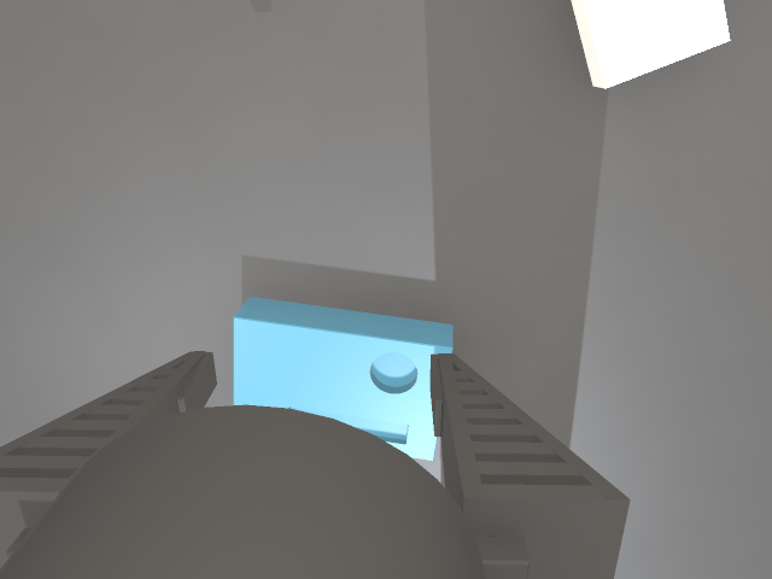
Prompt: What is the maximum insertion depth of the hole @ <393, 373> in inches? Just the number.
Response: 0.2

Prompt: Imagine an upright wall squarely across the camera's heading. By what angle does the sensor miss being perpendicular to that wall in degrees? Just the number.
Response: 23

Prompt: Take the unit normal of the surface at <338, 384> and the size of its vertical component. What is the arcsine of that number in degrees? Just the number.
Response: 90

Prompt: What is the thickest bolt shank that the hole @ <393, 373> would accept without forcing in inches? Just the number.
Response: 0.9

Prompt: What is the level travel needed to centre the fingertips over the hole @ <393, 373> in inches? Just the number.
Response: 2.0

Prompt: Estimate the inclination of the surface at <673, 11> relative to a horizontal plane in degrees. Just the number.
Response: 0

